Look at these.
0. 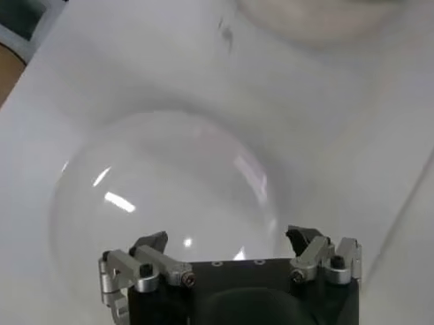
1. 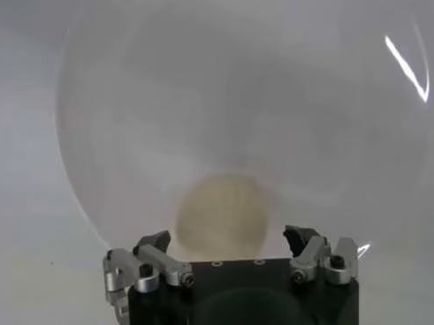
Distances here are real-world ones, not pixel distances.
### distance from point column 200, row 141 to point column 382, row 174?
7.0 inches

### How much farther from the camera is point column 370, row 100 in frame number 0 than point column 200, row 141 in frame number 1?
8.6 inches

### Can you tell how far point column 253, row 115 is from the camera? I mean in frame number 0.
17.6 inches

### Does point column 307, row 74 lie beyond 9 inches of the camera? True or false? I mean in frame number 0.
True

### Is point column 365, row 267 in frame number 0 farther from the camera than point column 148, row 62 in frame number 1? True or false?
True

